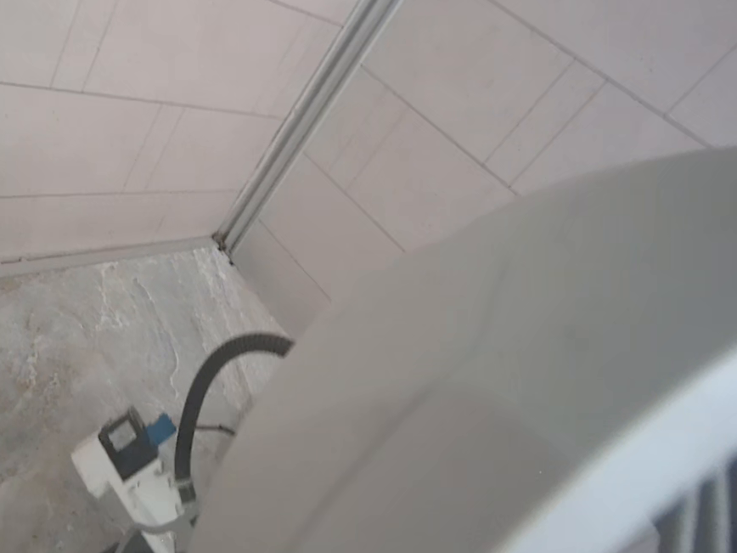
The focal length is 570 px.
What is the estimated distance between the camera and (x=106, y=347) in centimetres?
56.0

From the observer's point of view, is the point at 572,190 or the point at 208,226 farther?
the point at 208,226

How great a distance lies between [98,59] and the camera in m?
0.489

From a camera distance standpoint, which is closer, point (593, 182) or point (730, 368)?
point (730, 368)

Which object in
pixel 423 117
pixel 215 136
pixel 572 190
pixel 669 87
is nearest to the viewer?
pixel 572 190

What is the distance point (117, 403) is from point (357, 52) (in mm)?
519

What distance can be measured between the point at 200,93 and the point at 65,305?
0.279 m

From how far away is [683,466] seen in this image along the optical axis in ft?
0.174

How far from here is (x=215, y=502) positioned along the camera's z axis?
0.240ft

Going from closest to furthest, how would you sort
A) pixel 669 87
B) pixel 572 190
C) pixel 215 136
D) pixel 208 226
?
pixel 572 190 < pixel 669 87 < pixel 215 136 < pixel 208 226

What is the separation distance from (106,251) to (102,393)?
23.0 cm

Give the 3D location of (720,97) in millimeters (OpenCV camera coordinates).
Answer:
(297, -153, 657)

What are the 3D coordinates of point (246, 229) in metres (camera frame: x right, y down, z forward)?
(-0.194, -0.068, 0.900)

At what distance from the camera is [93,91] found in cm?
51.1

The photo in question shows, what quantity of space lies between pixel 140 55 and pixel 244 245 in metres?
0.413

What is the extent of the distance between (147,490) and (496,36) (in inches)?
23.76

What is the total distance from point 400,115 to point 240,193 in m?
0.254

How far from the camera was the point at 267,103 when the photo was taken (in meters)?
0.753

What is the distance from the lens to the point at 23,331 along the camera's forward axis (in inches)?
19.54

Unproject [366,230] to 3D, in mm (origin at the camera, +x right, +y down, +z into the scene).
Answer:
(-11, -57, 820)

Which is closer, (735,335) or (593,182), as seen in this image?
(735,335)

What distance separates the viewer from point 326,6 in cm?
70.8

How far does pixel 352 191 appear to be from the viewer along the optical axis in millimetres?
818
